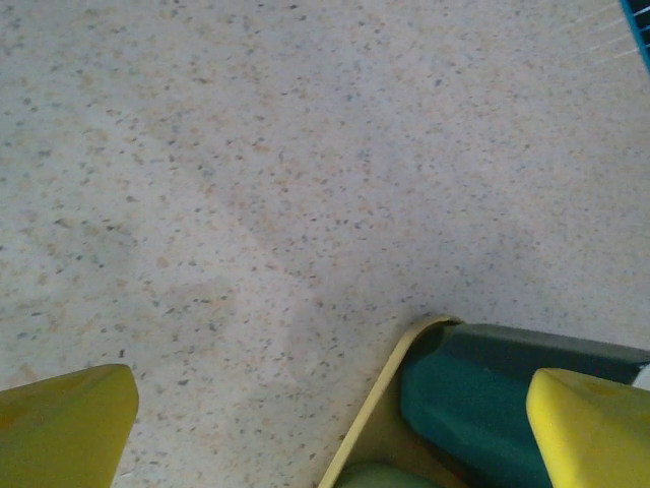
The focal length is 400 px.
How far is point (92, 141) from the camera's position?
0.505 ft

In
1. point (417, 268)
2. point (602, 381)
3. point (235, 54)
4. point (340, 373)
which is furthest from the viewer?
point (417, 268)

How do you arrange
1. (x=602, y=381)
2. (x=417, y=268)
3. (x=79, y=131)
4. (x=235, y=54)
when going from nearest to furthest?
(x=602, y=381) → (x=79, y=131) → (x=235, y=54) → (x=417, y=268)

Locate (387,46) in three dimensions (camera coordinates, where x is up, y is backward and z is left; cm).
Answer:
(11.4, -22.7, -3.6)

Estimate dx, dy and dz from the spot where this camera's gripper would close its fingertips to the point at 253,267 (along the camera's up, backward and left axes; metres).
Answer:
(0.023, -0.093, 0.035)

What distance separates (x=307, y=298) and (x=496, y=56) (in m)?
0.22

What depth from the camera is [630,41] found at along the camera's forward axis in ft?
1.22

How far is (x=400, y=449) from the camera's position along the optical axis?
225 millimetres

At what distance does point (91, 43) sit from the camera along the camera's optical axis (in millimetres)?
154

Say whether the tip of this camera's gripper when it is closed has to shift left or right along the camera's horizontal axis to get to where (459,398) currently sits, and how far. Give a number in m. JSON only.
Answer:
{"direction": "right", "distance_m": 0.059}

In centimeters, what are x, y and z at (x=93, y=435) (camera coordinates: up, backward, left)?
(-3.9, -7.9, 4.7)

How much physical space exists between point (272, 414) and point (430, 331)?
9.6 centimetres

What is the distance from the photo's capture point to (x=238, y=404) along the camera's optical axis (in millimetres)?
182

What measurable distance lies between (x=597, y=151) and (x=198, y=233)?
34.7 cm

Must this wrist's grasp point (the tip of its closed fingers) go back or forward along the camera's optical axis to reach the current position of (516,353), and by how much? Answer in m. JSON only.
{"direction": "forward", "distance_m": 0.071}

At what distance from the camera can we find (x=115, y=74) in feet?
0.52

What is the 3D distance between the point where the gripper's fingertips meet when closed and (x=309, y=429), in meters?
0.12

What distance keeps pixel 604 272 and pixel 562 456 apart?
1.088ft

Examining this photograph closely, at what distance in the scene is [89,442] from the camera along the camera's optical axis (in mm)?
78

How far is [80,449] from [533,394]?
0.10 metres

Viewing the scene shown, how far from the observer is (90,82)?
15.4cm

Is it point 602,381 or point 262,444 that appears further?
point 262,444

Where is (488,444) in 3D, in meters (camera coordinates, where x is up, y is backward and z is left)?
(-0.081, -0.158, -0.066)

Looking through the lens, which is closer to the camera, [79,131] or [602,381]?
[602,381]

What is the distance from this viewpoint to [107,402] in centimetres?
8.3

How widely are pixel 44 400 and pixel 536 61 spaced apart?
1.158ft
